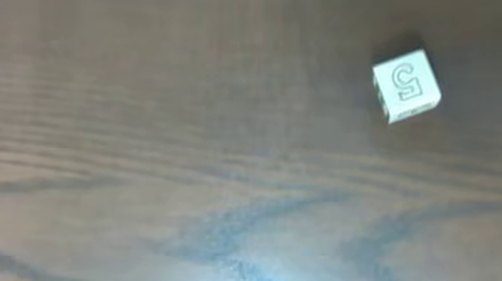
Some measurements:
Before the grasp: does the block at [405, 83] fit within a 2 inches grip aperture?
Yes.
From this vantage point, how far off is the block at [405, 83]? Use inches. No need to be exact. Reply in plain English.
The picture puts the block at [405, 83] at a depth of 12 inches.
